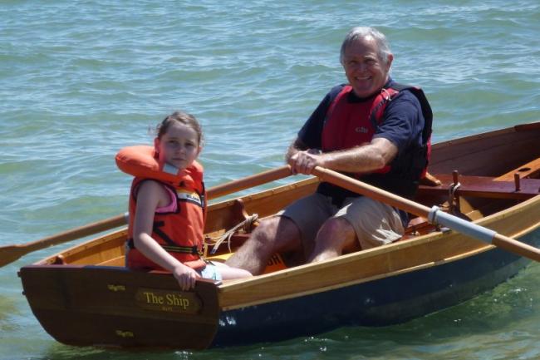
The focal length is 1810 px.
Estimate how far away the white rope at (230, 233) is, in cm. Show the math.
Edge pixels: (211, 255), (257, 214)
True span ≈ 36.2 cm
Apparent span = sqrt((257 - 211)^2 + (255 - 214)^2) = 62 px
Depth = focal length * true span / apparent span = 1810 * 36.2 / 62 = 1056.8 cm
